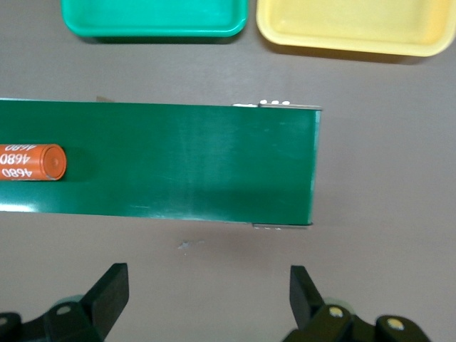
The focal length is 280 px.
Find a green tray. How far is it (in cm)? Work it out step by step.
Location: (230, 164)
Endpoints: (156, 217), (160, 104)
Size in the image = √((160 - 156)² + (217 - 104)²) = 113 px
True size ≈ 14.6 cm
Distance = focal length · true size / size in the image = 280 · 14.6 / 113 = 36.2 cm
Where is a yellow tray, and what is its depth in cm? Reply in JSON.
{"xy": [412, 28], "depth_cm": 38.7}
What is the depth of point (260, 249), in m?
0.441
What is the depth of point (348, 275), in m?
0.445
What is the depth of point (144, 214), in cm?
36.3
